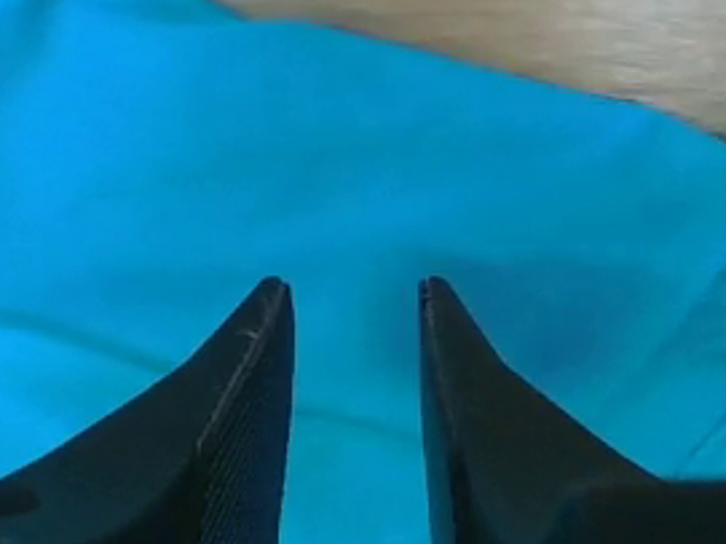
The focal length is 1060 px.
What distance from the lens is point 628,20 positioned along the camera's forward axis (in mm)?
186

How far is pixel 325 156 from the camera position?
192 millimetres

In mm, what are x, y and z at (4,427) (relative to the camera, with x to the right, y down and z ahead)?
(-71, 30, 214)

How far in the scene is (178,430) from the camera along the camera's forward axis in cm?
9.5

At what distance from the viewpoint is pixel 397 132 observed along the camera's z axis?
19.0cm

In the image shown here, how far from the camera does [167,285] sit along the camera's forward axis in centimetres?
20.3

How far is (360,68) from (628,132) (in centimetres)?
5.0

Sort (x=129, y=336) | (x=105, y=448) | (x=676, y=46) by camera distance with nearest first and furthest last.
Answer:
1. (x=105, y=448)
2. (x=676, y=46)
3. (x=129, y=336)

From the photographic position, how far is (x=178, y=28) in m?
0.186

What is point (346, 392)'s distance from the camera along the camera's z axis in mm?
207

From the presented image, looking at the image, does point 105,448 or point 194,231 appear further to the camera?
point 194,231

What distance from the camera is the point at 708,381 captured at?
7.75 inches

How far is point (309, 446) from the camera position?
21.2cm

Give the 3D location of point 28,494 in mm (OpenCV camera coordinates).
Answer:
(-25, 16, 80)

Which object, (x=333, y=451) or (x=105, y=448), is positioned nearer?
(x=105, y=448)

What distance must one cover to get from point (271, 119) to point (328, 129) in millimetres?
10

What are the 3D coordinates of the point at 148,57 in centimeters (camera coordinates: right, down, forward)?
(-3.8, -3.9, 18.7)

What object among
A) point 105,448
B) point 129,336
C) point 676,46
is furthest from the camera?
point 129,336

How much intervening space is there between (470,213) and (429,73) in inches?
1.04

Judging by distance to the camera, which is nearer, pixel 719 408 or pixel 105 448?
pixel 105 448

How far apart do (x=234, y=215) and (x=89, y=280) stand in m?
0.031

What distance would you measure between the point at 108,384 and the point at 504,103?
0.094 meters

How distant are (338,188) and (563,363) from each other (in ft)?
0.175
